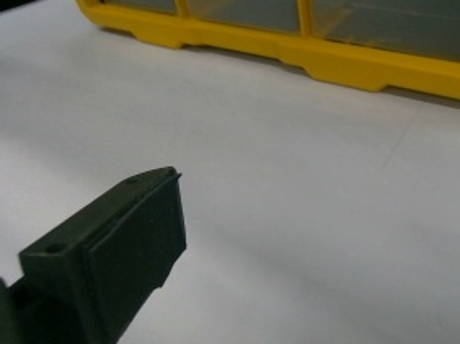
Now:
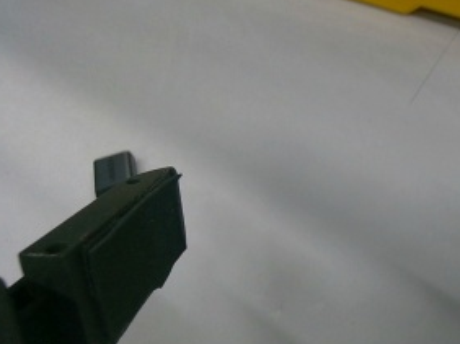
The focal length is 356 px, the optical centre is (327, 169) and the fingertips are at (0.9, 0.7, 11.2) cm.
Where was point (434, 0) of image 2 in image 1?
[398, 79]
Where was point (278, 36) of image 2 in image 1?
[263, 118]
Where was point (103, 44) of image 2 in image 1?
[109, 134]
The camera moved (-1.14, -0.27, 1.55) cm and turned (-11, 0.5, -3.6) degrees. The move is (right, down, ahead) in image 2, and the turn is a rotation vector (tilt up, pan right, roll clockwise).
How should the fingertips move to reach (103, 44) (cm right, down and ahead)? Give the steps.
In image 1: (109, 134)
Lens distortion: small
Corrected for the turn = (109, 134) rotated by (11, -0.5, 3.6) degrees = (100, 48)
Shift in y = 48 - 44 = 4 px, too small to triangulate
Depth by eye ~ 19.8 cm
Right of the camera = (x - centre x) * depth / focal length = (103 - 327) * 19.8 / 356 = -12.5 cm
Down from the camera = (y - centre y) * depth / focal length = (44 - 169) * 19.8 / 356 = -7.0 cm
From the fingertips = (right, down, depth) - fingertips = (-12.5, -7.0, 19.8) - (0.9, 0.7, 11.2) = (-13.4, -7.7, 8.6) cm
Between the fingers? no
